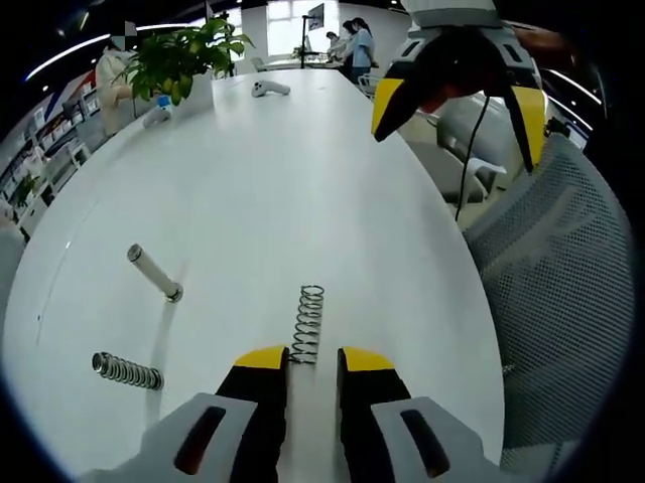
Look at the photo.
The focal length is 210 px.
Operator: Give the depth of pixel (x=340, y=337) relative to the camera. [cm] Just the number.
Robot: 13.0
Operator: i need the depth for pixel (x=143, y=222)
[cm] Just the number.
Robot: 19.2
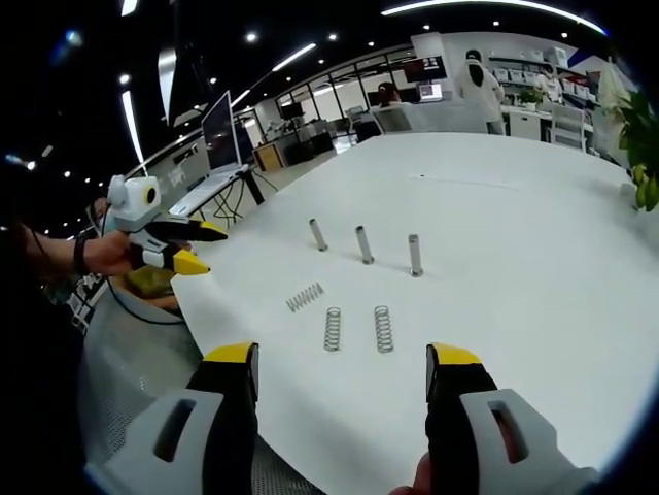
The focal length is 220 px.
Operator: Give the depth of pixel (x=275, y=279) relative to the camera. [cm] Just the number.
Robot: 35.1
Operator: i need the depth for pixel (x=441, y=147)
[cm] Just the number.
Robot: 67.2
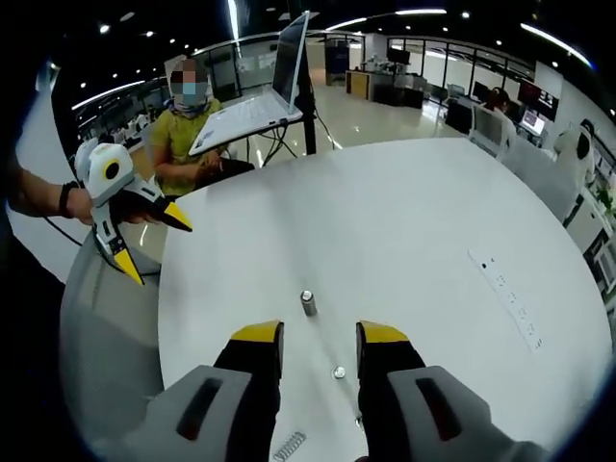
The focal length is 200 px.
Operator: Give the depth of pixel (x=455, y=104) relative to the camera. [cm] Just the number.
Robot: 271.2
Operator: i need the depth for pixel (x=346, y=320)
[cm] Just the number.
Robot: 25.8
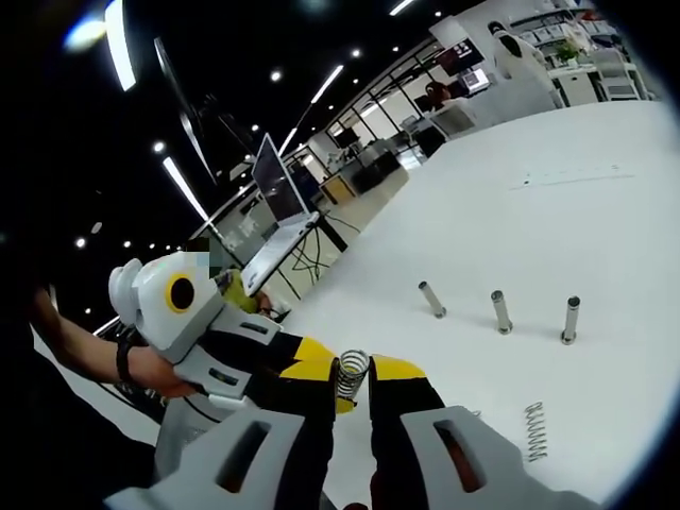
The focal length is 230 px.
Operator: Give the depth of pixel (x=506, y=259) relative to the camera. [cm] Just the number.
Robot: 25.5
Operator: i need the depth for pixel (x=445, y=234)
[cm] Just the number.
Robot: 40.2
